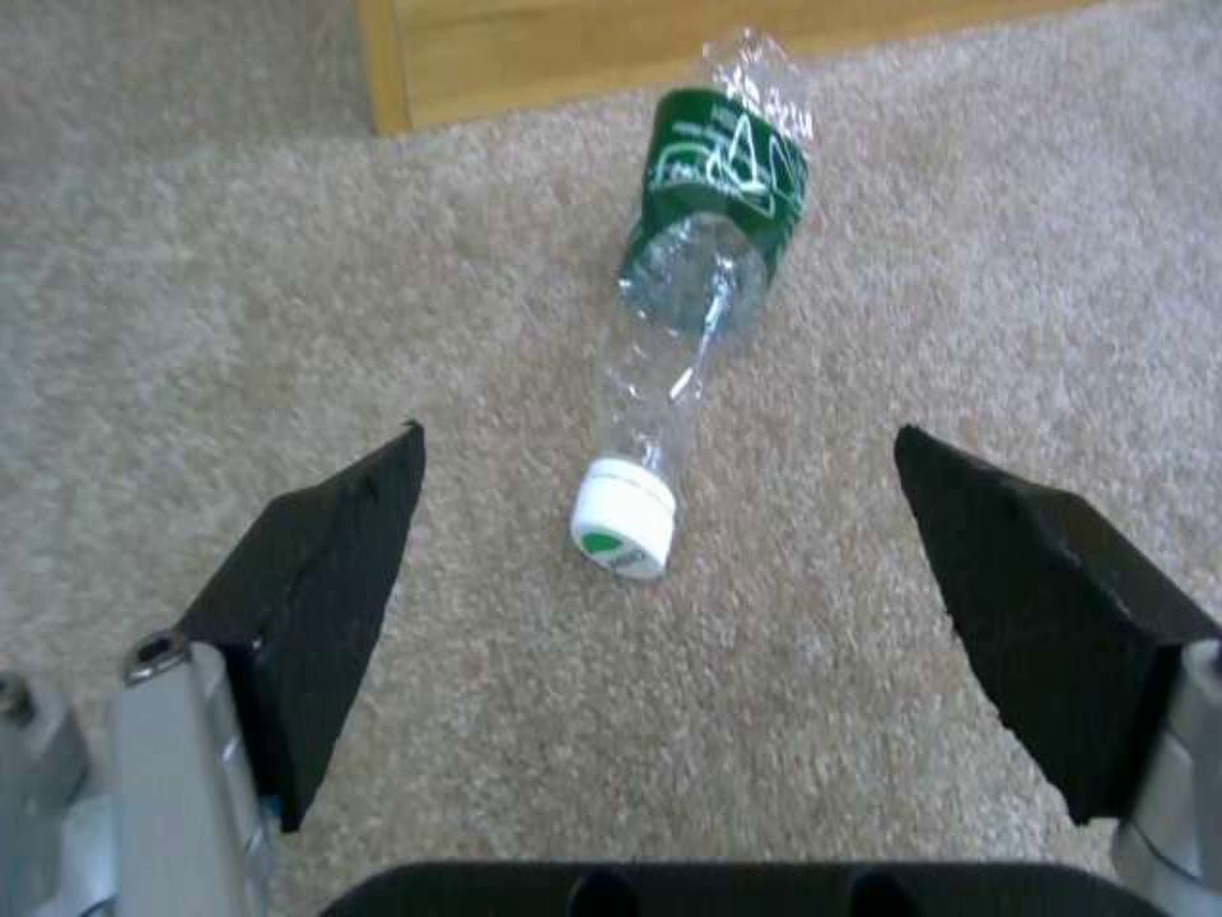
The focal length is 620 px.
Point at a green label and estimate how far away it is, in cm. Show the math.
Position in the image: (719, 161)
Opposite edges: (645, 176), (803, 210)
Size in the image = √((803 − 645)² + (210 − 176)²) = 162 px
Actual size ≈ 6.2 cm
Distance = focal length × actual size ÷ size in the image = 620 × 6.2 ÷ 162 = 23.7 cm
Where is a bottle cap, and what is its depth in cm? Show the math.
Position in the image: (621, 526)
Opposite edges: (576, 505), (673, 530)
Size in the image = √((673 − 576)² + (530 − 505)²) = 100 px
Actual size ≈ 3.1 cm
Distance = focal length × actual size ÷ size in the image = 620 × 3.1 ÷ 100 = 19.2 cm
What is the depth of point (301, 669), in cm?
7.9
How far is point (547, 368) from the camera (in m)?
0.25
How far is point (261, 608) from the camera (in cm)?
7.5
